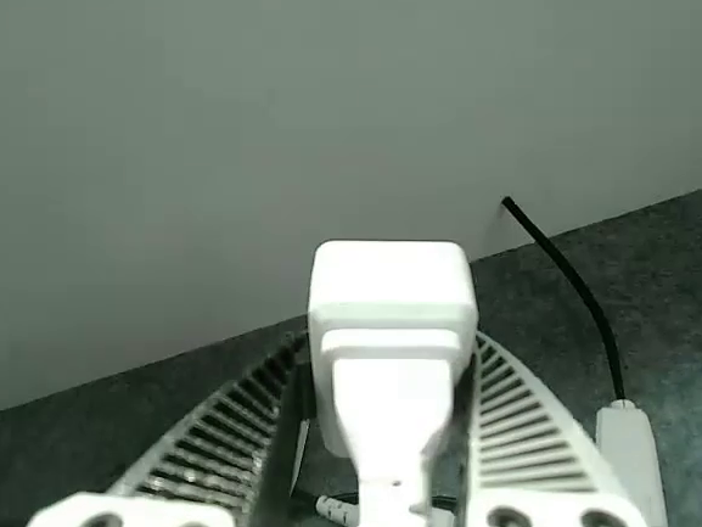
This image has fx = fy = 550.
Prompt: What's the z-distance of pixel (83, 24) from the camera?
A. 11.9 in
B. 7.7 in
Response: B

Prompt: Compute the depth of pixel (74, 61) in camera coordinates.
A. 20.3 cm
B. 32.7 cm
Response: A

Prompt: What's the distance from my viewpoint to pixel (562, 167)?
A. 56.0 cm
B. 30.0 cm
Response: B

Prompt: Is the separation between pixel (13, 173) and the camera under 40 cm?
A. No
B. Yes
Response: B

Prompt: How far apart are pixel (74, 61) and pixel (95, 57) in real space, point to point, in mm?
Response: 7 mm

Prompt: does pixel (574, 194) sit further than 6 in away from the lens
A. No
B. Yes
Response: B

